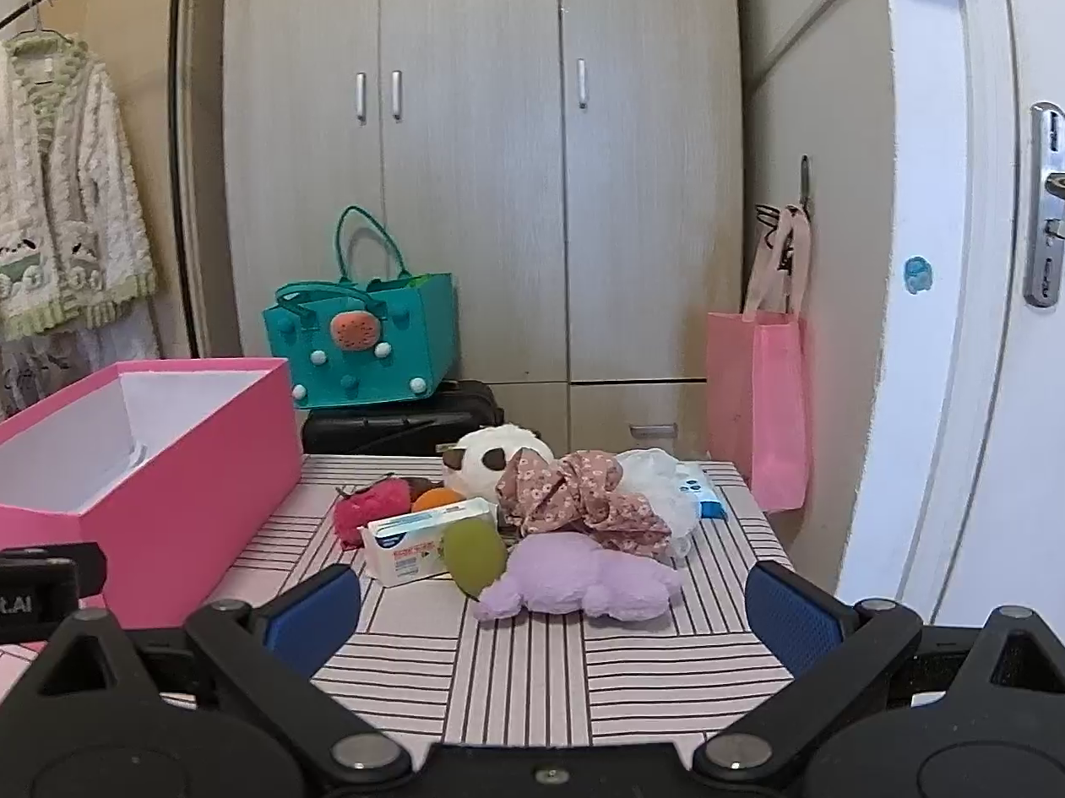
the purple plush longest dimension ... 4 in
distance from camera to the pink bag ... 32 in
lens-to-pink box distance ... 13 in
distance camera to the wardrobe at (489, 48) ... 41 in
